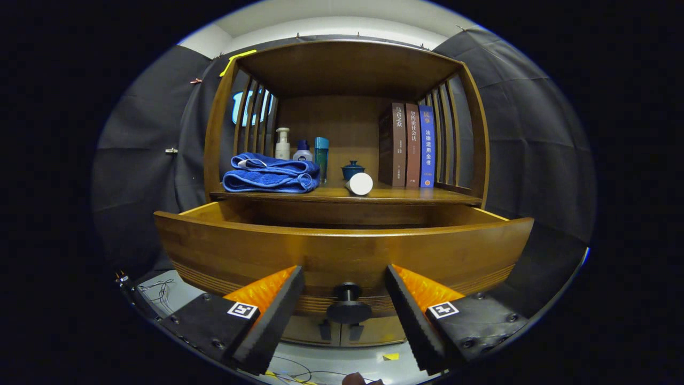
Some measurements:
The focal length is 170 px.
Tell me the distance between the drawer at [342, 251] and the surface at [230, 110]. [centimeters]
Answer: 118.7
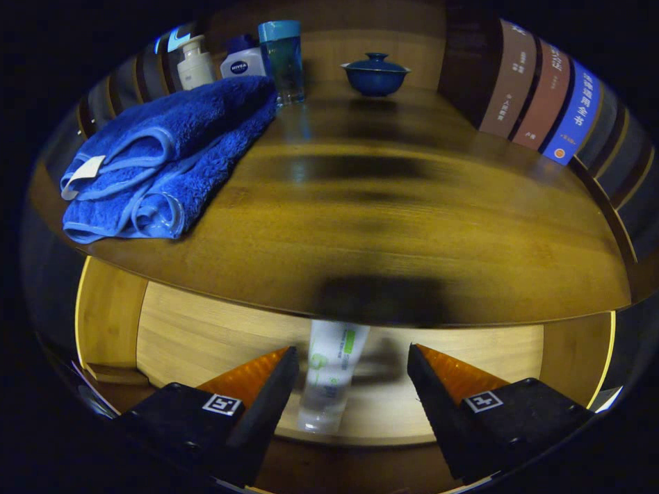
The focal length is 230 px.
Tell me the distance between the surface at [349, 101] and the open drawer at [216, 338]. [centimeters]
Answer: 30.0
